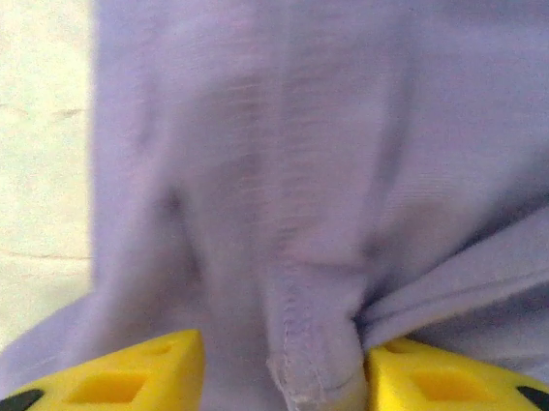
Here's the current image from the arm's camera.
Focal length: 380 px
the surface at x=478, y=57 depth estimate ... 7.7 cm
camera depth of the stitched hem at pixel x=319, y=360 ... 7.4 cm
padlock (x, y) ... no padlock in view
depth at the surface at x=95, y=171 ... 12.1 cm
